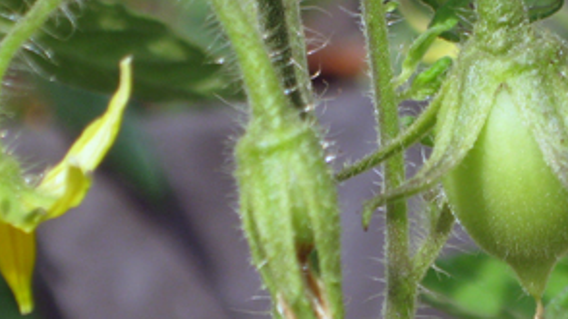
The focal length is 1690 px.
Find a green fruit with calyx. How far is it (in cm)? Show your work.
Pixel: (526, 178)
Edge pixels: (526, 290), (541, 76)
Span in the image = sqrt((541 - 526)^2 + (290 - 76)^2) = 215 px
True span: about 2.1 cm
Depth = focal length * true span / span in the image = 1690 * 2.1 / 215 = 16.5 cm
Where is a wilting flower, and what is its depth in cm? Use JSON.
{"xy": [16, 194], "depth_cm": 15.2}
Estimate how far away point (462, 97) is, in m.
0.17
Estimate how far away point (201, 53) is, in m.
0.22
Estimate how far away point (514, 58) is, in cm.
16.3
